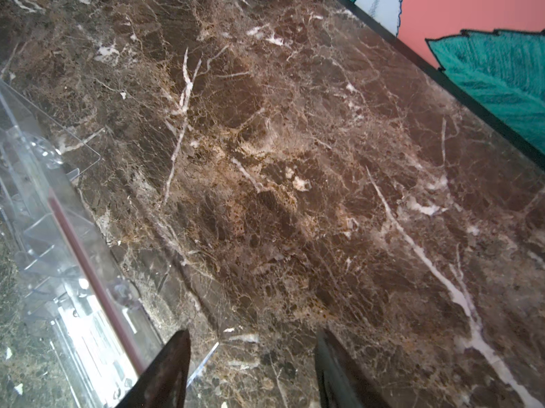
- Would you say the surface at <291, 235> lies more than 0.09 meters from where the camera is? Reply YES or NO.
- YES
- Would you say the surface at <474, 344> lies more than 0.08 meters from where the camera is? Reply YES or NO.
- YES
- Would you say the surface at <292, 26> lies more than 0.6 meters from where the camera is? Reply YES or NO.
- NO
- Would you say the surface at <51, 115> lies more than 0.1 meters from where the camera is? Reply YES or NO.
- YES
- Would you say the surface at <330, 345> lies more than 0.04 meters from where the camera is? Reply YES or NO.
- YES
